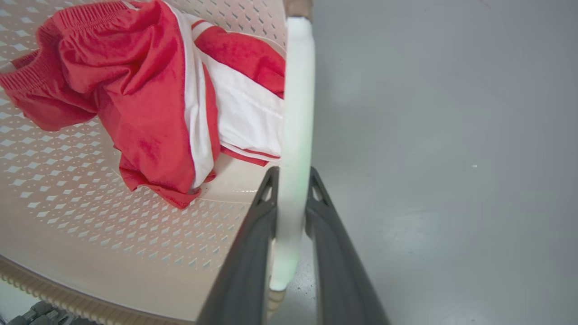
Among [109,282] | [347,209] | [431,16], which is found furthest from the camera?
[347,209]

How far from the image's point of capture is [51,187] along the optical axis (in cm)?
23.0

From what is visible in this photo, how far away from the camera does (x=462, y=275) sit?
0.260 m

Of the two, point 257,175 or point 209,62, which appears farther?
point 257,175

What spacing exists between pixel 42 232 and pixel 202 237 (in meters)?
0.144

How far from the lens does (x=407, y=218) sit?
257 millimetres

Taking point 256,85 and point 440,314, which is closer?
point 256,85

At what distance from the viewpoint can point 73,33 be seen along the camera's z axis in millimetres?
178

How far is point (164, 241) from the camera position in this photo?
21.5 centimetres

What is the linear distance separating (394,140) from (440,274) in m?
0.181

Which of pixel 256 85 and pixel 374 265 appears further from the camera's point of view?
pixel 374 265

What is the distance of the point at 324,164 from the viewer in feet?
0.858

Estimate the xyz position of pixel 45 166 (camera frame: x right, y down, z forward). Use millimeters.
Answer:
(-262, 7, 231)

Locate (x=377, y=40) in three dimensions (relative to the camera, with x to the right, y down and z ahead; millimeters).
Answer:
(90, -119, 220)

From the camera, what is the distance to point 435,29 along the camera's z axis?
20.7 cm

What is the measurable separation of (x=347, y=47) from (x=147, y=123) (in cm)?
21.4

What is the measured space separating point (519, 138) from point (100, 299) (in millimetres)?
383

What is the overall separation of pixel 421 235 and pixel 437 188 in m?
0.062

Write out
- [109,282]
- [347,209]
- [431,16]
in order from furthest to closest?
[347,209] → [431,16] → [109,282]

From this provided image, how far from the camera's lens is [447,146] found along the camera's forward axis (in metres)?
0.227

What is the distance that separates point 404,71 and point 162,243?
11.49 inches

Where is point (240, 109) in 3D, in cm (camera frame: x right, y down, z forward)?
(-4.2, -4.6, 20.2)

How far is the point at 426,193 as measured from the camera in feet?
0.803
